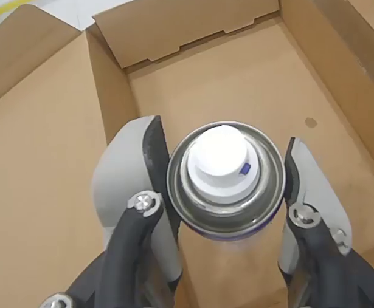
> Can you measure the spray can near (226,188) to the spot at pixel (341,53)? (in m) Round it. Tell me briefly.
I'd say 0.20m.
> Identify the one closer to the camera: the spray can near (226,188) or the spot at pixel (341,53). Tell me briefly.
The spray can near (226,188) is closer.
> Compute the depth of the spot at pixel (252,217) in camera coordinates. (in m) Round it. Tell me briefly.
It's 0.11m away.
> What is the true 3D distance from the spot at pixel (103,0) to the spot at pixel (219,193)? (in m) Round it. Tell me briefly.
Somewhere around 1.98m.
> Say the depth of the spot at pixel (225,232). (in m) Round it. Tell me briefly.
About 0.11m from the camera.
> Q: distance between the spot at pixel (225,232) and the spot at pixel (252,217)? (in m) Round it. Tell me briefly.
They're about 0.01m apart.
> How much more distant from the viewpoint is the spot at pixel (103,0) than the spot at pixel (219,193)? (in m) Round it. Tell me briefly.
1.66m, approximately.
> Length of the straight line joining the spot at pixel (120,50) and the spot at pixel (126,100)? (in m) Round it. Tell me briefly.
It comes to 0.06m.
